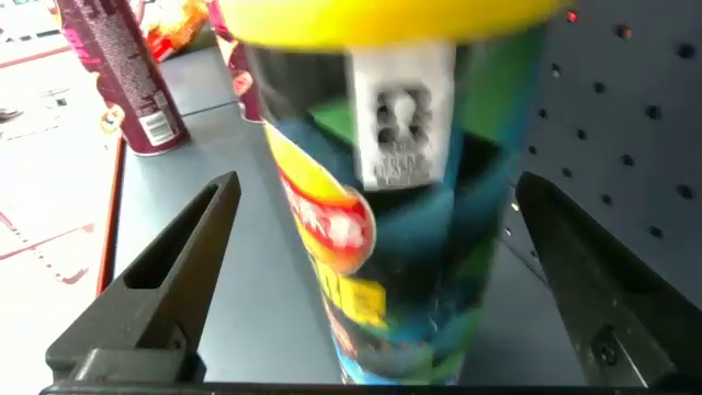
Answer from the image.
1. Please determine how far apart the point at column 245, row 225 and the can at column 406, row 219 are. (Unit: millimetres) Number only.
250
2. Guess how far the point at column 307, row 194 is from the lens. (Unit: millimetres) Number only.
85
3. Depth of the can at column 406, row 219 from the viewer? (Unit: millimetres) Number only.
80
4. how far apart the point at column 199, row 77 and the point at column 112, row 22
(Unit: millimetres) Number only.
229
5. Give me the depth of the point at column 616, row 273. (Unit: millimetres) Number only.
81
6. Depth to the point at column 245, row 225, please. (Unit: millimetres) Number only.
308
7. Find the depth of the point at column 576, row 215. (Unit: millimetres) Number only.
96
